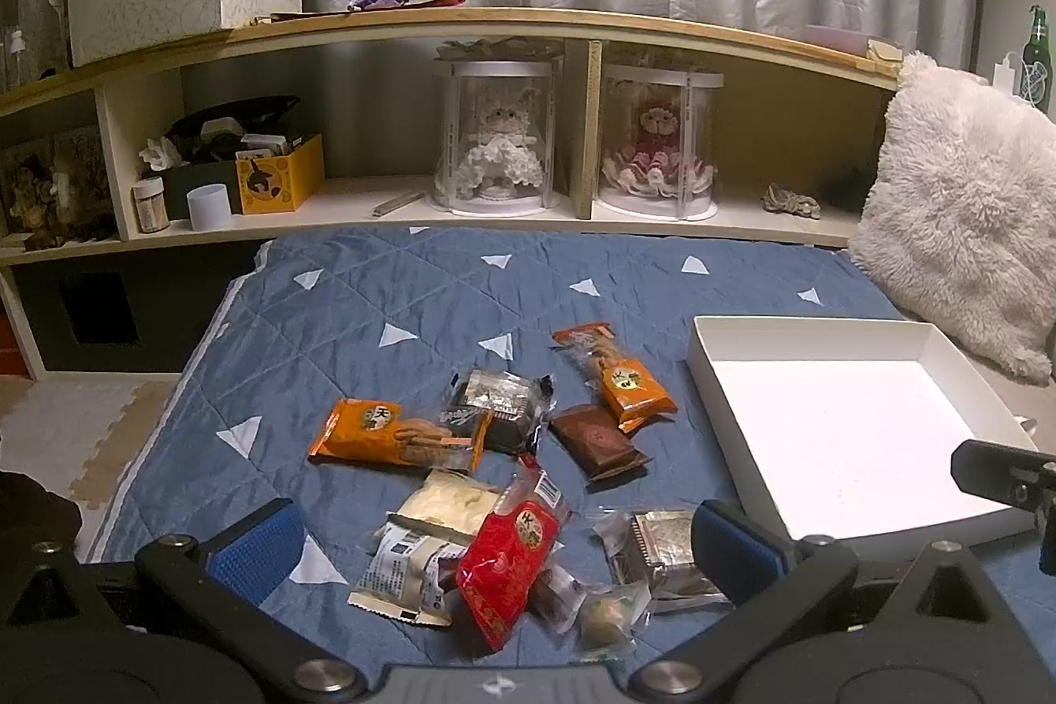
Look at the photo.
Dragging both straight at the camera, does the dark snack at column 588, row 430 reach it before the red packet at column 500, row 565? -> no
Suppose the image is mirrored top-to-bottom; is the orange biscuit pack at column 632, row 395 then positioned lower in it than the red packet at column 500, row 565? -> yes
